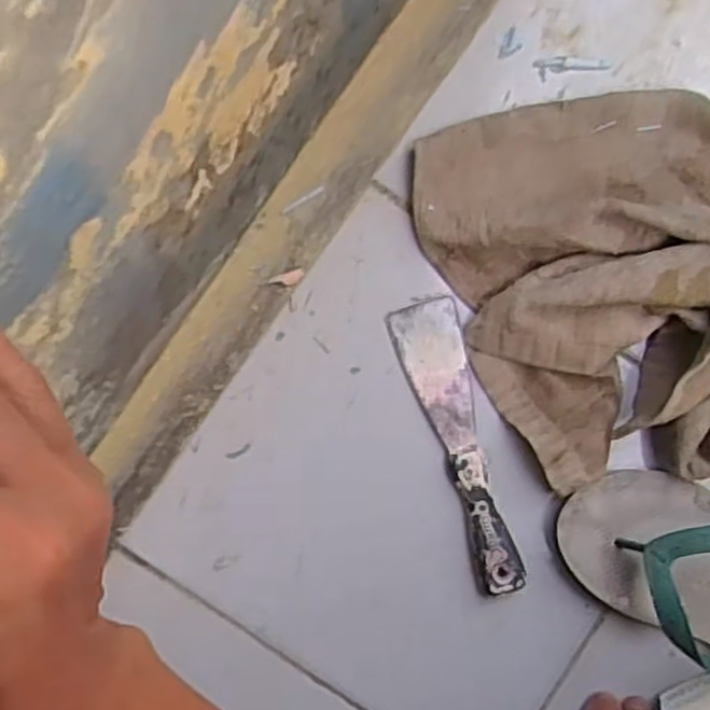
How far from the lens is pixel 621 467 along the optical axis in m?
0.576

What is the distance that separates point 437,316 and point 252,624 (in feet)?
0.795

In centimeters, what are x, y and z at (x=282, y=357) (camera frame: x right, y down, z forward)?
(-4.9, 0.2, 58.4)

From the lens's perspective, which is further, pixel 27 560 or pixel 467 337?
pixel 467 337

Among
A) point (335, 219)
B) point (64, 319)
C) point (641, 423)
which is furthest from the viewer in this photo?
point (335, 219)

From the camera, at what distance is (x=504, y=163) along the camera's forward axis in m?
0.583

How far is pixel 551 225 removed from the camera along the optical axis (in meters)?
0.552

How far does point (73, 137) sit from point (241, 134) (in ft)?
0.549

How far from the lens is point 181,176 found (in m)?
0.433

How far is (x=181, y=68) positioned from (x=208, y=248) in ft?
0.621

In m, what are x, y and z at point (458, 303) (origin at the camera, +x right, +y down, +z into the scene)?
(0.072, -0.035, 0.584)

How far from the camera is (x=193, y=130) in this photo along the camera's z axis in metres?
0.411

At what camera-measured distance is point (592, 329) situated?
21.87 inches

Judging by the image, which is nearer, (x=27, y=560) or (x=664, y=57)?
(x=27, y=560)

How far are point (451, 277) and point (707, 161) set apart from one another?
0.195 metres

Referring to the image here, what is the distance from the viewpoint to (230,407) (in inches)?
22.82

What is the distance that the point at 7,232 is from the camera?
1.039 feet

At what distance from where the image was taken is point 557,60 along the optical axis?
0.604 metres

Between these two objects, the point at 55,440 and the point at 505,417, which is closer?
the point at 55,440

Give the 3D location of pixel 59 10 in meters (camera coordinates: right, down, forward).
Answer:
(-0.088, -0.103, 0.267)

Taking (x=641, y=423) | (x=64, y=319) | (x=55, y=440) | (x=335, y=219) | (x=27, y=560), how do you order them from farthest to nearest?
(x=335, y=219) → (x=641, y=423) → (x=64, y=319) → (x=55, y=440) → (x=27, y=560)

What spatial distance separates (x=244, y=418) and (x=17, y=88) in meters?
0.331

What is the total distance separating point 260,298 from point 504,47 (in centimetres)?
24.7
